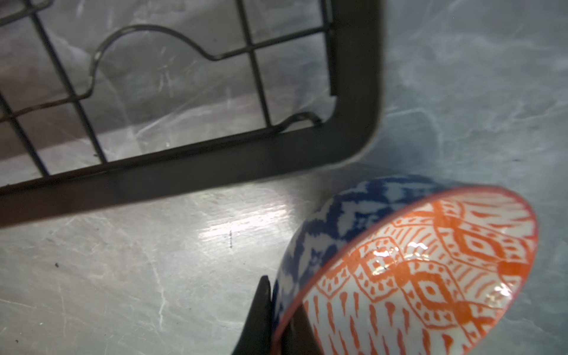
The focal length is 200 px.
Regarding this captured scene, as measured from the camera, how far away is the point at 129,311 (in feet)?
0.606

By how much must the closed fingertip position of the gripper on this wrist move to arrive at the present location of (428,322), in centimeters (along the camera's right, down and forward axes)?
(8.5, 2.8, 1.6)

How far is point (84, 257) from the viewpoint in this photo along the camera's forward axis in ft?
0.542

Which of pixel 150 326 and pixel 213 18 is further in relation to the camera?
pixel 150 326

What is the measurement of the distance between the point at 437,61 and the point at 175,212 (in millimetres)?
180

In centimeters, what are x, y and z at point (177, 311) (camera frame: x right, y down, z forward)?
(-9.0, 11.8, 18.0)

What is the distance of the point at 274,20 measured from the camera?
0.329 ft

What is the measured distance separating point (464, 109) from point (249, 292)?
18.6 cm

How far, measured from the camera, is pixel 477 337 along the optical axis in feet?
0.328

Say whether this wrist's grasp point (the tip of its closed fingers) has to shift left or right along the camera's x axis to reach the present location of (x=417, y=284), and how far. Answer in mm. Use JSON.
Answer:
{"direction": "right", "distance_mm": 83}

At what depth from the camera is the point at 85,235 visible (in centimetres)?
15.7

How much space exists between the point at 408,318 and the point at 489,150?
0.335 ft

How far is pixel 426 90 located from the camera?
4.18 inches

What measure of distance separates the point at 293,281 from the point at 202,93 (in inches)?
4.04

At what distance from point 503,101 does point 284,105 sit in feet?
0.381

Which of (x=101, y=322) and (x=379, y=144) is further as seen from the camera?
(x=101, y=322)

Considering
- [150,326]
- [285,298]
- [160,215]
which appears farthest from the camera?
[150,326]

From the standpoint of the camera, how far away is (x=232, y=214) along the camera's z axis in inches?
5.55

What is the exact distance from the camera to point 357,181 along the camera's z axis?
0.414ft

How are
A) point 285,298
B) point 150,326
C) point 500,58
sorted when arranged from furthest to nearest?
1. point 150,326
2. point 500,58
3. point 285,298

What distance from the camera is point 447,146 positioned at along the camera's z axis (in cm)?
11.5

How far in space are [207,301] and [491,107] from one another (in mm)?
232

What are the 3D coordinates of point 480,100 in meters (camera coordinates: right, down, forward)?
(0.109, -0.036, 0.106)

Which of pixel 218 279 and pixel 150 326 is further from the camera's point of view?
pixel 150 326

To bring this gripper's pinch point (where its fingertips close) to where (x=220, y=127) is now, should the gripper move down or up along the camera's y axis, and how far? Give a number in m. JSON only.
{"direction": "up", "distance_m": 0.076}

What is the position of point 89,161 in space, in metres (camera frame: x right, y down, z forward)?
(-0.127, -0.007, 0.134)

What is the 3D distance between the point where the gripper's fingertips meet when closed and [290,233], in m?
0.051
